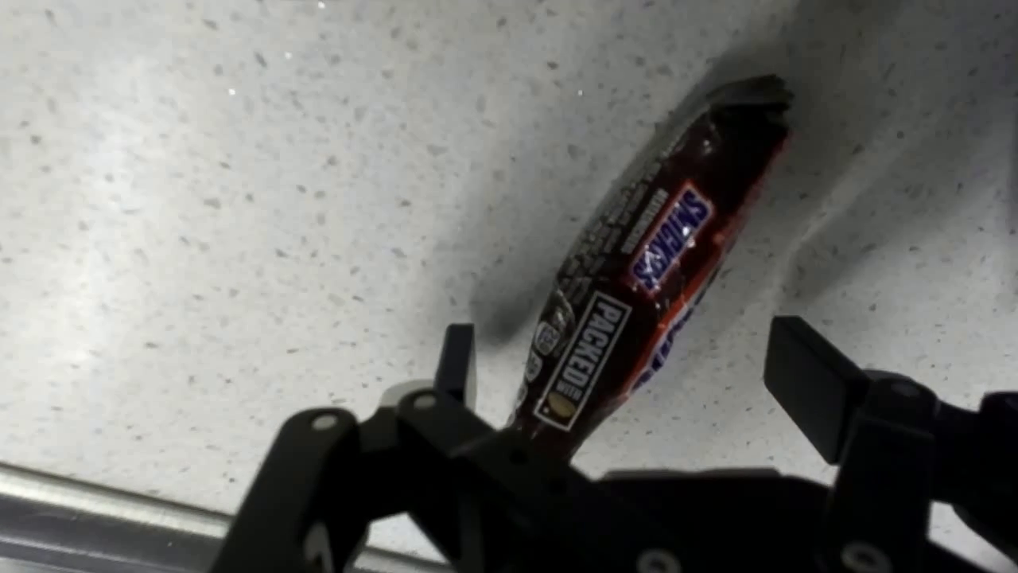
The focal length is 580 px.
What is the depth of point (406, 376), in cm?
16.5
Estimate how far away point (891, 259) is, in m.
0.163
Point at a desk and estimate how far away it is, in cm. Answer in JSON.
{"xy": [199, 238], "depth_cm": 13.8}
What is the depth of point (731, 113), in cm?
12.5
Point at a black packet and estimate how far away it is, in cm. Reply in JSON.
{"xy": [628, 282], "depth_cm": 13.2}
